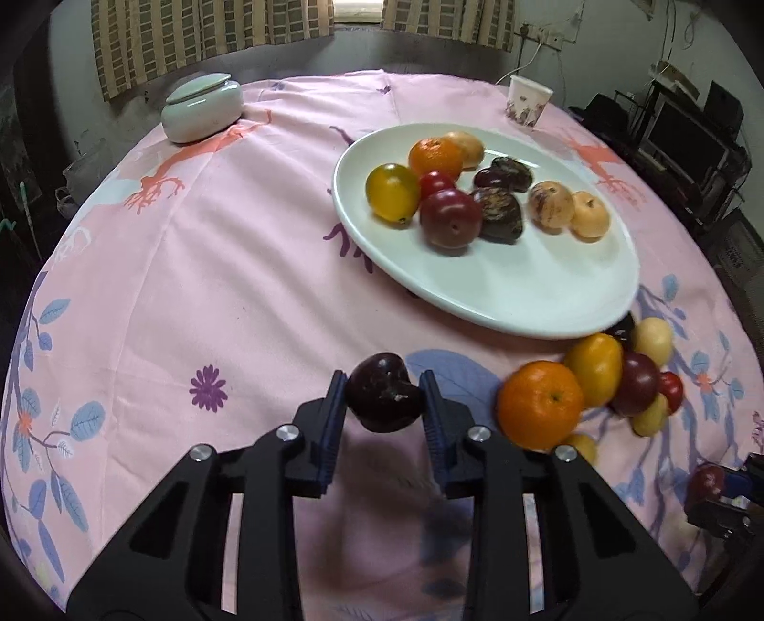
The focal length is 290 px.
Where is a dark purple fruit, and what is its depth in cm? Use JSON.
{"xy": [380, 395], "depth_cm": 10.6}
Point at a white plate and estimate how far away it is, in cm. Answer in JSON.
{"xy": [545, 285], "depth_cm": 18.2}
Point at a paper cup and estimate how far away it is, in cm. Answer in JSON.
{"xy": [529, 98], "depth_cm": 32.1}
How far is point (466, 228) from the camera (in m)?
0.17
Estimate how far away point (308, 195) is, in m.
0.23
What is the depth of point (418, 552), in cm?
9.6
